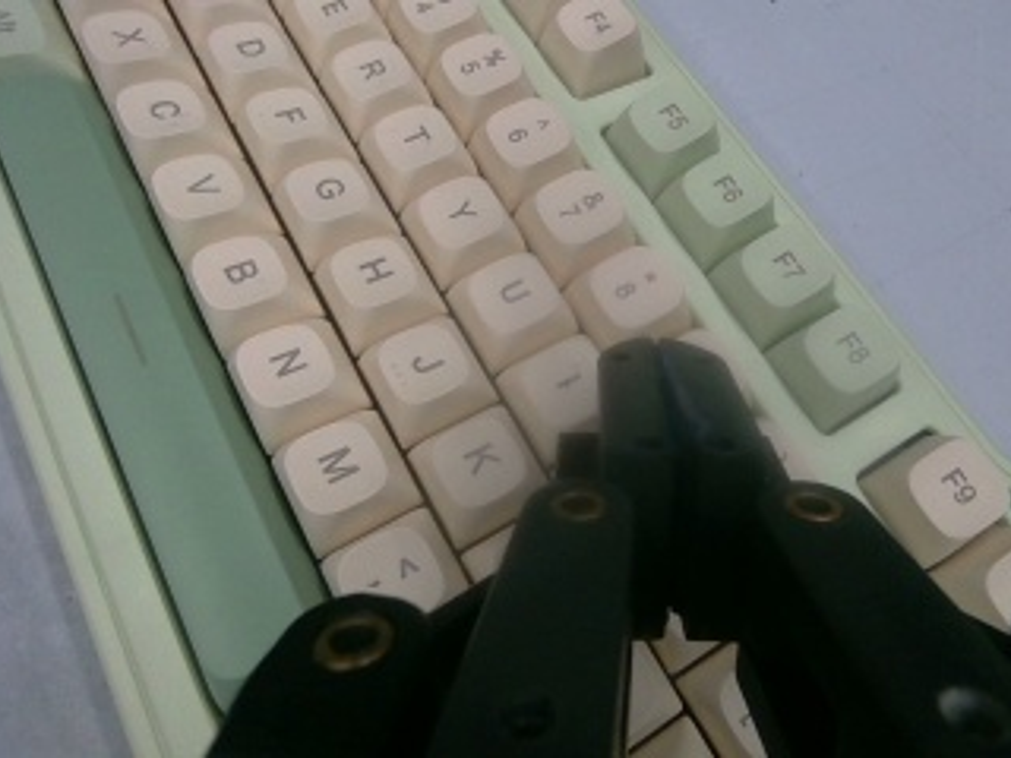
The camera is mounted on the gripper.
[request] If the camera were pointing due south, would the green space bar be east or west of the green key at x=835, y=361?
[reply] east
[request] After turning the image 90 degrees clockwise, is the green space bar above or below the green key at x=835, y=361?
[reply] above
